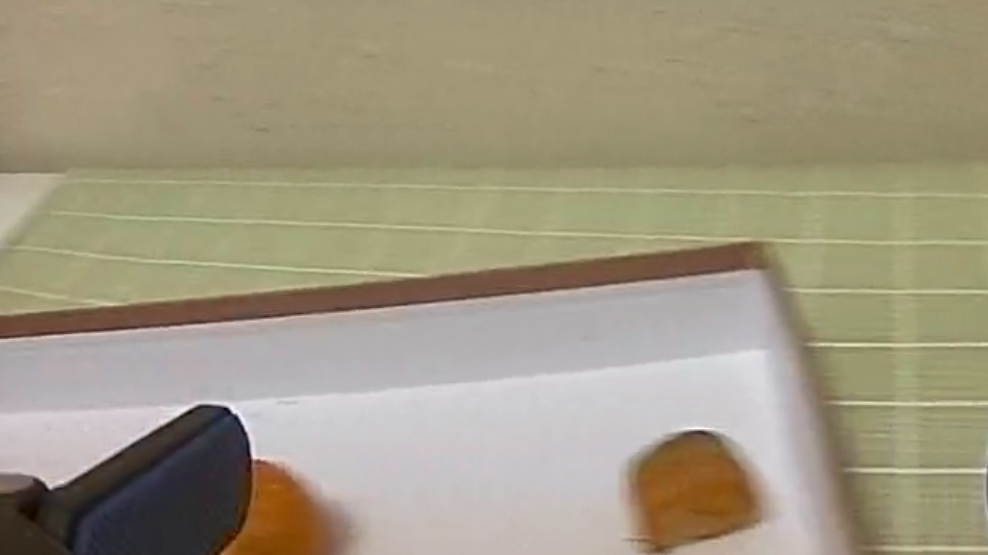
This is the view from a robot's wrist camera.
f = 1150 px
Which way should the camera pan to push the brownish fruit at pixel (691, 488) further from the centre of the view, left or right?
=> left
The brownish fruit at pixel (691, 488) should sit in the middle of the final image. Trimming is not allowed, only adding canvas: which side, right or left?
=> right
